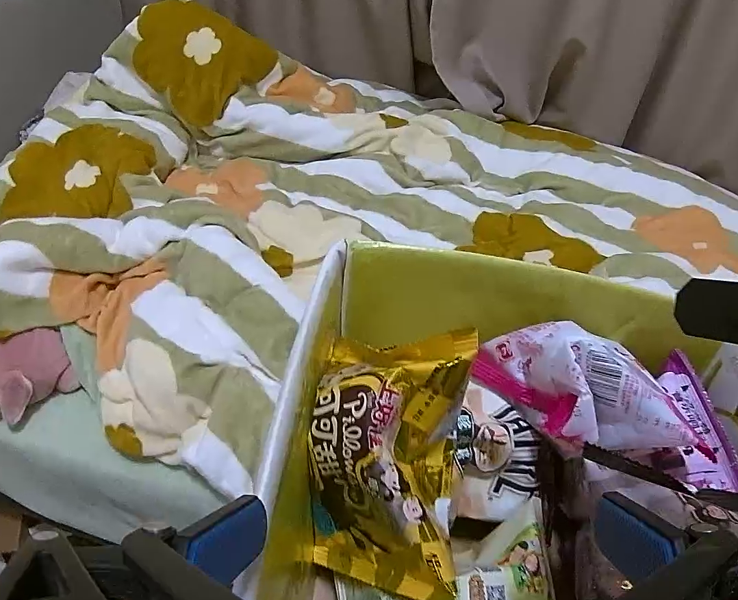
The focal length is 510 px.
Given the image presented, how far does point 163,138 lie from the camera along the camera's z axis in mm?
881

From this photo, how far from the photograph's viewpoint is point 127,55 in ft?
2.851

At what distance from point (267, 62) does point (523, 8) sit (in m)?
0.589

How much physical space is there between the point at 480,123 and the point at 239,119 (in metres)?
0.499

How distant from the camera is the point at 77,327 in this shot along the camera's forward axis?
57.4 centimetres

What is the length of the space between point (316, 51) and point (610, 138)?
817mm

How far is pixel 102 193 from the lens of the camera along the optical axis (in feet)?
2.401

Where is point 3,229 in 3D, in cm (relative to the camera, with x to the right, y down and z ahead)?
(-50.9, -12.1, 57.2)

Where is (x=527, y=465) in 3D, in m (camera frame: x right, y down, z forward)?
(0.074, 0.077, 0.222)

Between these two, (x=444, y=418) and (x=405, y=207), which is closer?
(x=444, y=418)

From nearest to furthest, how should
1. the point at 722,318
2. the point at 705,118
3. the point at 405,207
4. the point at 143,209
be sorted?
the point at 722,318
the point at 143,209
the point at 405,207
the point at 705,118

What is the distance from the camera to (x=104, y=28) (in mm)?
1090

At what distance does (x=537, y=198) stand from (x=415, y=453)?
2.656 feet

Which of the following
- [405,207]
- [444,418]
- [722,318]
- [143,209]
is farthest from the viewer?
[405,207]

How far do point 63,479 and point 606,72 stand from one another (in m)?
1.363

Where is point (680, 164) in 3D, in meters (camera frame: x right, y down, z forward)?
(0.854, -0.421, 1.214)

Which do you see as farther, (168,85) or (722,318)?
(168,85)

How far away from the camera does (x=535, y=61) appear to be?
1.095 m

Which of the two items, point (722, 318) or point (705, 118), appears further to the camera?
point (705, 118)

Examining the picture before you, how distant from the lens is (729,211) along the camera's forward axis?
948mm

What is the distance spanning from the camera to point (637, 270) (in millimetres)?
758

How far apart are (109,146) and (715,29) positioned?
1.382 m

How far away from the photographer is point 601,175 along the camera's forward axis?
96.5 centimetres
